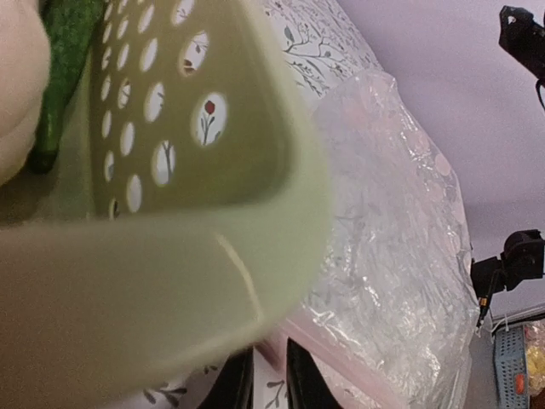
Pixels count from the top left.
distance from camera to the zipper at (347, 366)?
14.3 cm
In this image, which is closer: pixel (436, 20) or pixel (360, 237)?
pixel (360, 237)
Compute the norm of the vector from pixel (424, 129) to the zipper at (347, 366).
60.5 cm
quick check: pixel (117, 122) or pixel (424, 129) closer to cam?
pixel (117, 122)
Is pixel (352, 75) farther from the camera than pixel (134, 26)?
yes
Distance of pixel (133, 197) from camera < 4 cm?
no
